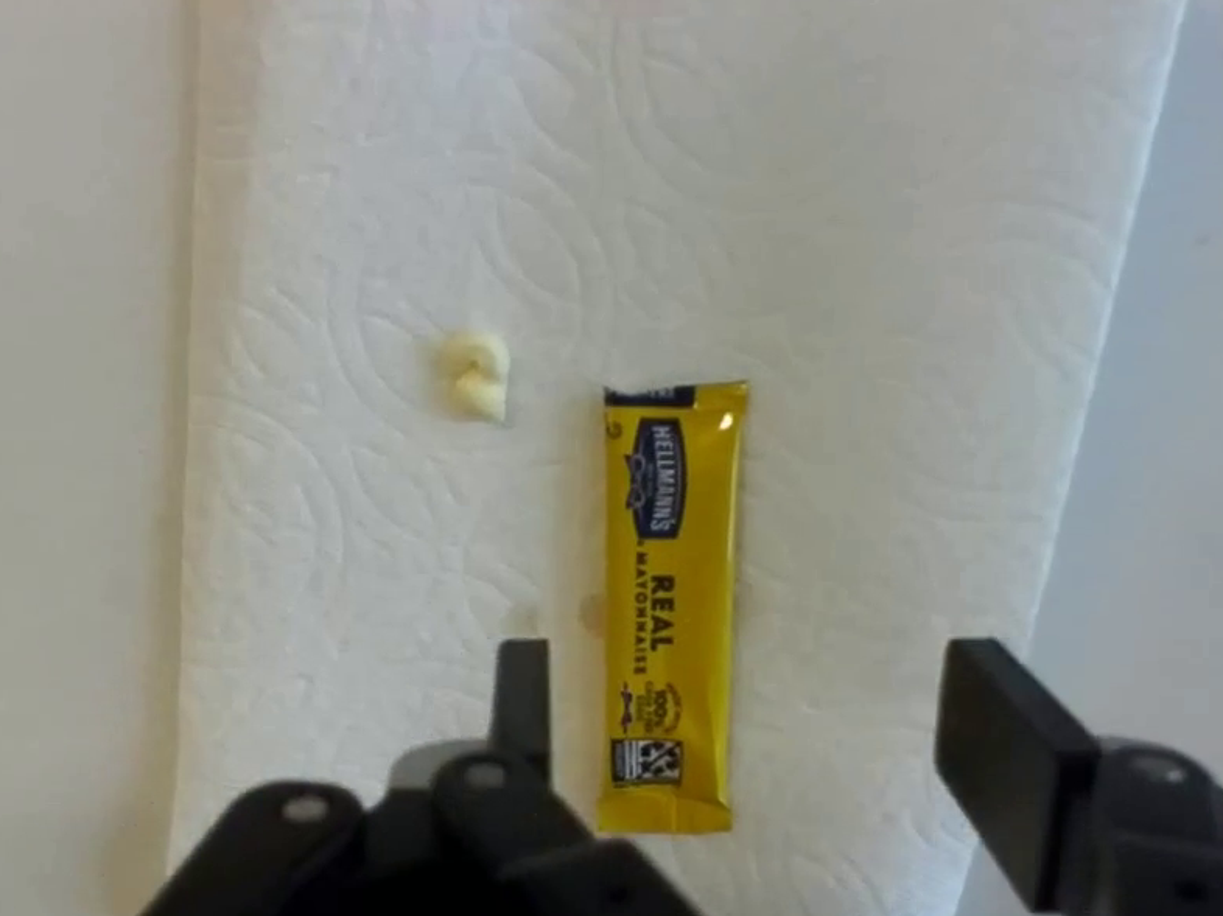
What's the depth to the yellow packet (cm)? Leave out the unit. 23.4
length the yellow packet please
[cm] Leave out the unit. 9.9
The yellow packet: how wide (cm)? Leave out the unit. 2.6
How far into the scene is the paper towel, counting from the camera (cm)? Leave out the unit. 21.9
